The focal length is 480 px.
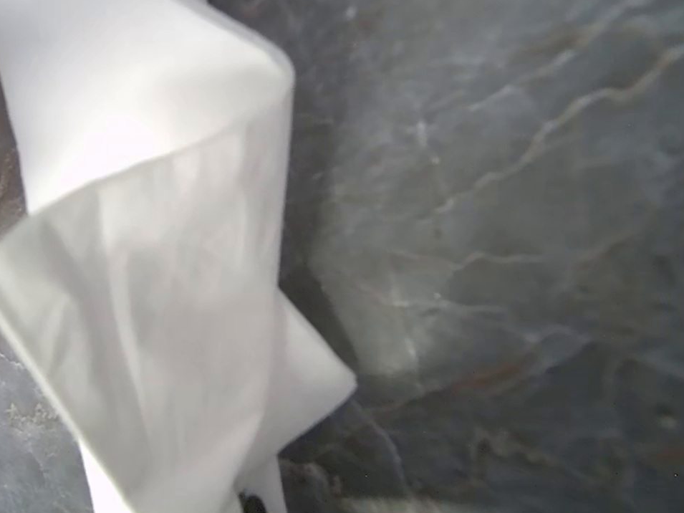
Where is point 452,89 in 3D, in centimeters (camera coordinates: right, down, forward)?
(1.4, -2.1, 6.9)

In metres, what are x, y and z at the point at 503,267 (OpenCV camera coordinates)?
(0.020, 0.001, 0.071)

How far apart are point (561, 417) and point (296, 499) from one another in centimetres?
5.2

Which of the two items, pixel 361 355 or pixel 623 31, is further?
pixel 361 355

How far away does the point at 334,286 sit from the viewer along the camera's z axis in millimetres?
83

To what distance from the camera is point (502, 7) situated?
65 millimetres

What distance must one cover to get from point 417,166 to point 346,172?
11 mm

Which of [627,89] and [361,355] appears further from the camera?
[361,355]

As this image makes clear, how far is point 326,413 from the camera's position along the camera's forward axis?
3.45 inches

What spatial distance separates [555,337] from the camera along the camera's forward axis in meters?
0.070

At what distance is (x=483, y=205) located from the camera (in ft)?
0.232

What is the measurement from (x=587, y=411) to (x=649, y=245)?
2.1 cm

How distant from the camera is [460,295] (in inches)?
2.93

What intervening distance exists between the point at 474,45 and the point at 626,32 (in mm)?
15

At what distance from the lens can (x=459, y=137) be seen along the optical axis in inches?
2.77

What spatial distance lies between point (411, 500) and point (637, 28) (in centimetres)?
6.8

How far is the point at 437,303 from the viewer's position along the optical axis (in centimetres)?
7.6

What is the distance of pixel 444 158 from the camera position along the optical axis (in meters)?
0.072

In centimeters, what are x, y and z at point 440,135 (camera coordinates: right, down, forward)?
(1.2, -1.6, 7.1)

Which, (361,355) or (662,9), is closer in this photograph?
(662,9)

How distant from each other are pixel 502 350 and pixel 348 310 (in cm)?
2.3
